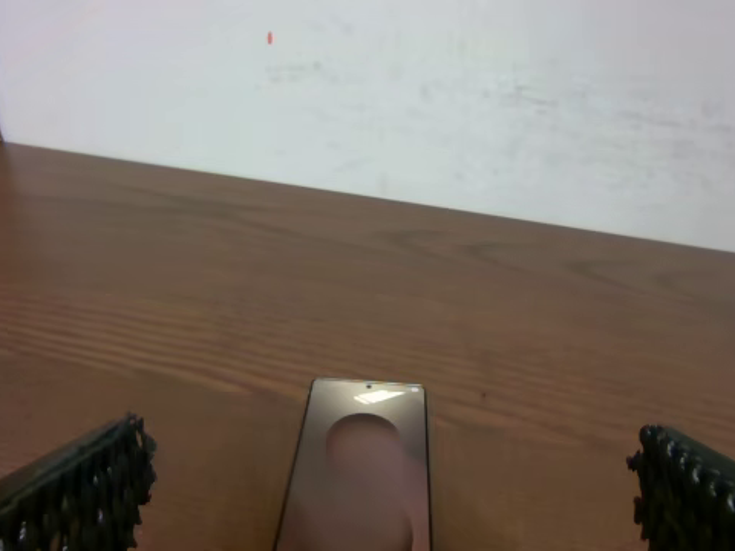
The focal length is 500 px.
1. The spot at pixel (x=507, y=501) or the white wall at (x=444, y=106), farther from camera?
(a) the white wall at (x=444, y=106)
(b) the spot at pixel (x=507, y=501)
a
